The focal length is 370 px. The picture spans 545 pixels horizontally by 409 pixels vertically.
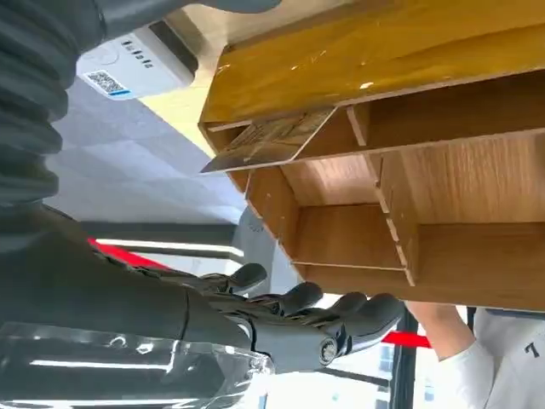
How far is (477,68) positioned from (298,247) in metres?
0.200

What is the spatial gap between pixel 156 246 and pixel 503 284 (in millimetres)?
3434

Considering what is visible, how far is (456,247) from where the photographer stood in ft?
0.849

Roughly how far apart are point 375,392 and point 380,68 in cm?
334.6

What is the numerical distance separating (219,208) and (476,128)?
2944 millimetres

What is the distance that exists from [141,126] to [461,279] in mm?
2072

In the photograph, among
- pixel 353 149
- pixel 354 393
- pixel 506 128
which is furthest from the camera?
pixel 354 393

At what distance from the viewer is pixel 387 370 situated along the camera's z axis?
118.55 inches

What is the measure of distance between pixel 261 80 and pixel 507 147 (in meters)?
0.153

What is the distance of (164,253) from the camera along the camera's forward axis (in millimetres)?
3414

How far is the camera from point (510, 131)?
6.04 inches

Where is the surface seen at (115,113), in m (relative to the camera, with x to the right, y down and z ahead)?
(-0.818, -0.477, 2.015)

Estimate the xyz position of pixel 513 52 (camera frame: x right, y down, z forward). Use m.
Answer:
(0.095, -0.060, 0.137)

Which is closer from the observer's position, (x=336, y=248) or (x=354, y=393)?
(x=336, y=248)

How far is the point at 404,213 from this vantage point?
0.248 meters

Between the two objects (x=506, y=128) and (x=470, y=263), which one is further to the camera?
(x=470, y=263)

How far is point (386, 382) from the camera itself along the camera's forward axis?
2973 mm

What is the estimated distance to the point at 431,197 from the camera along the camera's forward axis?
258 mm

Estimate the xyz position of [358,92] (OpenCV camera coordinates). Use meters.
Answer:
(0.042, -0.054, 0.175)

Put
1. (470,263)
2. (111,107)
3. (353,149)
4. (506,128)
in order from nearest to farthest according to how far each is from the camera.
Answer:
(506,128), (353,149), (470,263), (111,107)

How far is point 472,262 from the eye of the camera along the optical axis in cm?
24.8

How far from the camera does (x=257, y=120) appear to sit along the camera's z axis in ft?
0.695

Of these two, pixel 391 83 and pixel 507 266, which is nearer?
pixel 391 83
